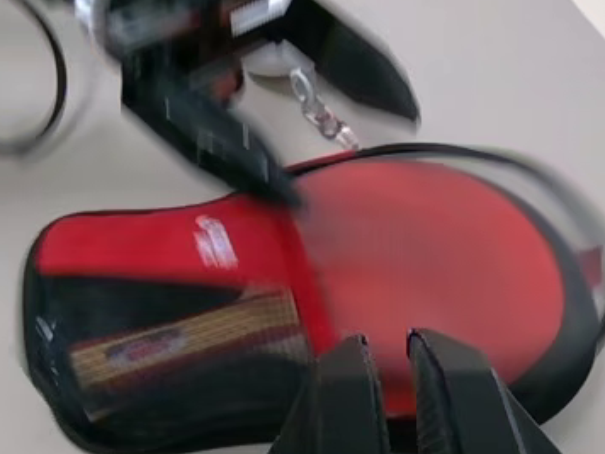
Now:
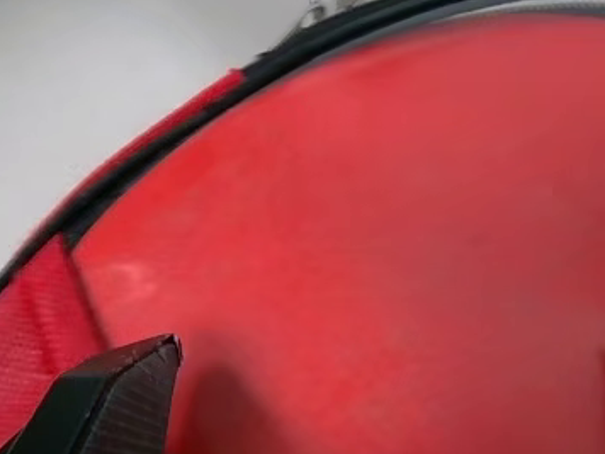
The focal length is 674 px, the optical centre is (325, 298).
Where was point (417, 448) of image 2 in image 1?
[369, 269]
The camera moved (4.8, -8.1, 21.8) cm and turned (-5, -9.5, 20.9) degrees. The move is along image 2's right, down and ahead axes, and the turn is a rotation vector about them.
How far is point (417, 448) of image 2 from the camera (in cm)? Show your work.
Match in image 1: (369, 269)
Lens distortion: small
Corrected for the turn = (369, 269) rotated by (5, 9.5, -20.9) degrees = (457, 175)
Shift in y = 175 − 448 = -273 px
Pixels from centre = 175 − 298 = -123 px
Depth = (focal length × move down − pixels from centre × move ahead) ÷ shift = (674 × (-8.1) − (-123) × 21.8) ÷ (-273) = (-5459.4 − (-2681.4)) ÷ (-273) = -2778 ÷ (-273) = 10.2 cm
